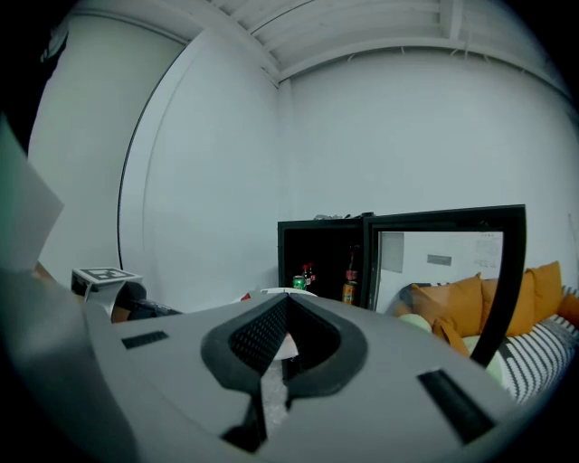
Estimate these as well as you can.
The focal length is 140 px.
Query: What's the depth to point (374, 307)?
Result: 34.6 cm, roughly.
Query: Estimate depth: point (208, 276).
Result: Around 59.8 cm.
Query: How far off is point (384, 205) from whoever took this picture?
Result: It's roughly 72.9 cm from the lens.
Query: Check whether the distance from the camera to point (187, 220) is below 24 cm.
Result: Nope
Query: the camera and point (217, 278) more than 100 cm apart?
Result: Nope
